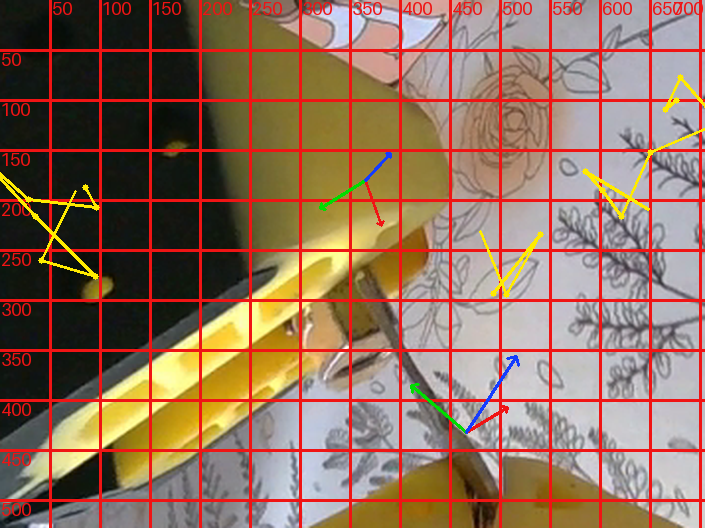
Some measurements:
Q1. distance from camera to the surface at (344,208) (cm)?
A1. 9.0cm, roughly.

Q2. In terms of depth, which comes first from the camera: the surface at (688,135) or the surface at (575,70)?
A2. Closer: the surface at (688,135)

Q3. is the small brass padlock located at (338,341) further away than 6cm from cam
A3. yes

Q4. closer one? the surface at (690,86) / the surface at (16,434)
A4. The surface at (16,434) is nearer the lens.

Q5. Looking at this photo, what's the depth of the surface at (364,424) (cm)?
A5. The camera is 18.9cm from the surface at (364,424).

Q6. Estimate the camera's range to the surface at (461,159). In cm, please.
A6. Depth: 16.1cm.

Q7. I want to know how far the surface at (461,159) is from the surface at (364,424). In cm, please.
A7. Straight line: 6.9cm.

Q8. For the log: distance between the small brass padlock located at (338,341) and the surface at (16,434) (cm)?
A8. approx 4.0cm

